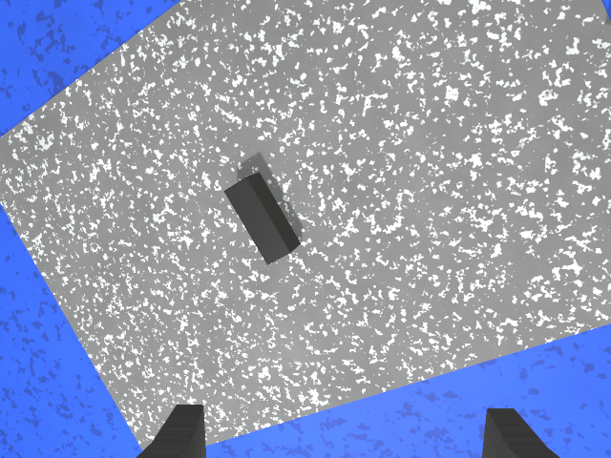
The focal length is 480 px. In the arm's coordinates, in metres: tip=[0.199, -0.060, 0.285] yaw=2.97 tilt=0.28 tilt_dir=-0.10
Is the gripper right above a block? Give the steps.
Block: pixel (263, 218)
Where the gripper would land: (408, 242)
Offset right in the picture ≈ -0.102 m
Offset up in the picture ≈ 0.017 m
Picture right, in the arm's axes = (cos(yaw), sin(yaw)) = (cos(2.97), sin(2.97)) = (-0.985, 0.171)
Picture up, in the arm's axes = (-sin(yaw), cos(yaw)) = (-0.171, -0.985)
Move = offset right × picture right + offset up × picture up = -0.102 × (-0.985, 0.171) + 0.017 × (-0.171, -0.985) = (0.098, -0.034) m
Target = tip + move = (0.199, -0.060) + (0.098, -0.034) = (0.297, -0.094) m
Distance to move = √(0.098² + (-0.034)²) = 0.104 m
Lined up (within 0.02 m)? 0.104 ≥ 0.02, so no
